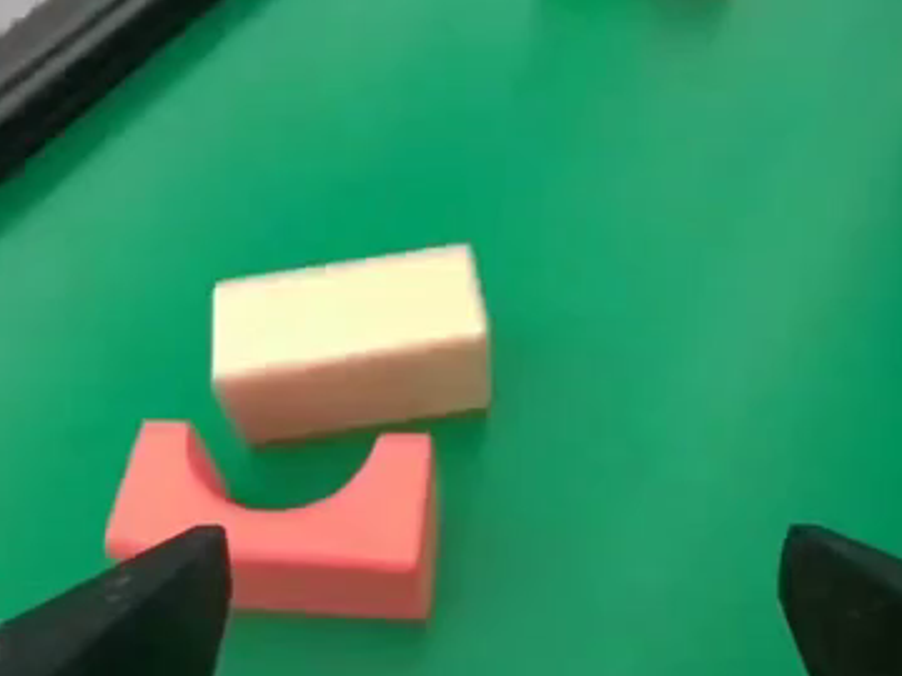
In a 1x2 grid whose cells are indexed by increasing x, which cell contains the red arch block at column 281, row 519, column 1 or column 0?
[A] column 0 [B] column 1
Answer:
A
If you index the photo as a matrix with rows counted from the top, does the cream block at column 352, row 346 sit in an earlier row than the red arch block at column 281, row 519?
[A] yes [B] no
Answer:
A
